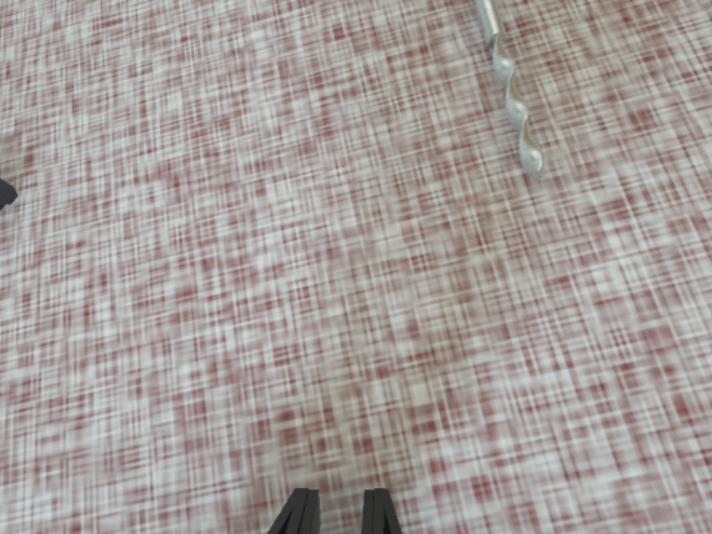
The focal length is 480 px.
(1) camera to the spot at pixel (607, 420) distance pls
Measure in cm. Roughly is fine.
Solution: Around 11cm.
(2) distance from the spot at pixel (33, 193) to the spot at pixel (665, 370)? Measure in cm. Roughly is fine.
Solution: Around 19cm.
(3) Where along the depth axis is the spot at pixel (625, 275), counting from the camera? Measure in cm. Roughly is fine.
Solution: Around 12cm.
